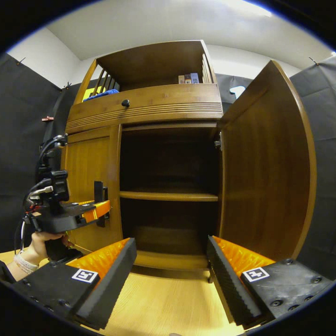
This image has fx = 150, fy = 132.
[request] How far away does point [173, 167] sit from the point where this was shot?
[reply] The estimated depth of point [173, 167] from the camera is 30.0 inches.
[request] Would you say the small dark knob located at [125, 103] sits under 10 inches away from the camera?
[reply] no
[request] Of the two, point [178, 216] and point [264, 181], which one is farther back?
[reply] Of the pair point [178, 216] and point [264, 181], the one farther out is point [178, 216].
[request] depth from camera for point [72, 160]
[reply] From the viewpoint of this photo, point [72, 160] is 17.7 inches away.
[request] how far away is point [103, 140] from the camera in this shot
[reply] Measured from the camera, point [103, 140] is 17.1 inches away.
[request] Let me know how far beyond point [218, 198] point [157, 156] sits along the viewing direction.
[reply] Seen from the camera, point [157, 156] lies further off than point [218, 198] by about 15.9 inches.
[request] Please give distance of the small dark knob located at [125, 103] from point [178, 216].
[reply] As the crow flies, the small dark knob located at [125, 103] to point [178, 216] is 25.8 inches.
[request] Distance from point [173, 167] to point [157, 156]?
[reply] The Euclidean distance from point [157, 156] to point [173, 167] measures 4.1 inches.
